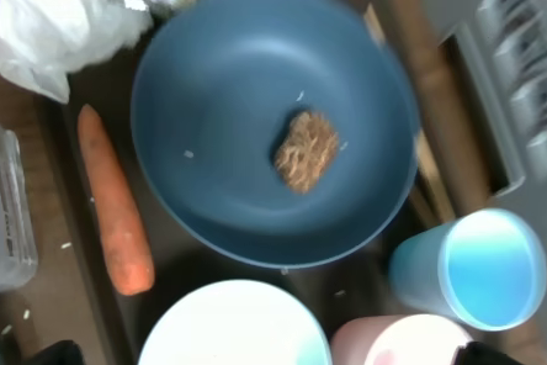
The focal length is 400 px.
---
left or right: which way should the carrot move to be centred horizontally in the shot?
Right
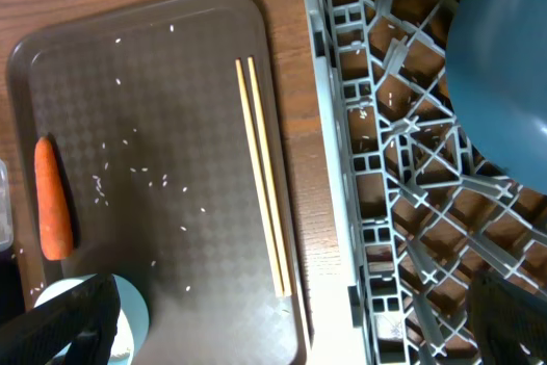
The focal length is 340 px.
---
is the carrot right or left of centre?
Left
